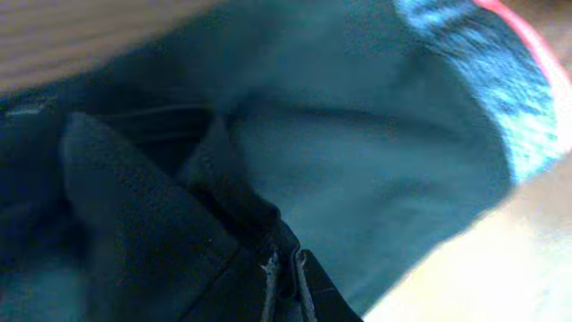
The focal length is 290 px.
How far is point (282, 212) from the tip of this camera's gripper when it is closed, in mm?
39

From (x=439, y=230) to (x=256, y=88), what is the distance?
0.418 ft

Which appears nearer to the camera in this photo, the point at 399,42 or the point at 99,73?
the point at 99,73

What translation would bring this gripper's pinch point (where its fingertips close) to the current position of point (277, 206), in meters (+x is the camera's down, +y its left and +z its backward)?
(-0.013, 0.004, -0.037)

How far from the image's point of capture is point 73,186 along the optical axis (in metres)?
0.11

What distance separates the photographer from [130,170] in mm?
104

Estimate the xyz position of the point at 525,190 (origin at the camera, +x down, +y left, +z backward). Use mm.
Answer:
(24, -196, -237)

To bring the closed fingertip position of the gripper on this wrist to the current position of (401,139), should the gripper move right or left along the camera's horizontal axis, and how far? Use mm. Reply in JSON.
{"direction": "right", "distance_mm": 56}

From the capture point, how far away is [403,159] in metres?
0.14

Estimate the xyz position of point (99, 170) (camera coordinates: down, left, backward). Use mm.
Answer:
(3, 68, -103)

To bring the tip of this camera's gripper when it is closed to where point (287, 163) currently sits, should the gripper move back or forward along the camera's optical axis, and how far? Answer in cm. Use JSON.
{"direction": "forward", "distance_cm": 3.6}

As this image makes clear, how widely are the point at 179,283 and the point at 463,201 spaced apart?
0.478 feet

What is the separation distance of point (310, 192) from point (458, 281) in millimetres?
160

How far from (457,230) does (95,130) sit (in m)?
0.19

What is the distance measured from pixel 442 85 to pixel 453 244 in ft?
0.42

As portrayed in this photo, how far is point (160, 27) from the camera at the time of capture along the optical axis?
126 millimetres

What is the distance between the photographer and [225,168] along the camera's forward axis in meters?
0.12

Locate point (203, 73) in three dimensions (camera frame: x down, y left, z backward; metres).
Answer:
(-0.037, 0.036, -0.121)

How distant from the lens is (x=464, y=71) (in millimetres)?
138

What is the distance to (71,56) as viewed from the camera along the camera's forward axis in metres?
0.12

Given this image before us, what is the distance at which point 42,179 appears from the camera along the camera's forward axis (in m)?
0.11

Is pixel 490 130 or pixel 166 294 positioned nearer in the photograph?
pixel 166 294

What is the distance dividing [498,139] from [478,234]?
0.364 feet

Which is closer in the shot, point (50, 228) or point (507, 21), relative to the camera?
point (50, 228)

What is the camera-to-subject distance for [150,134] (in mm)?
117
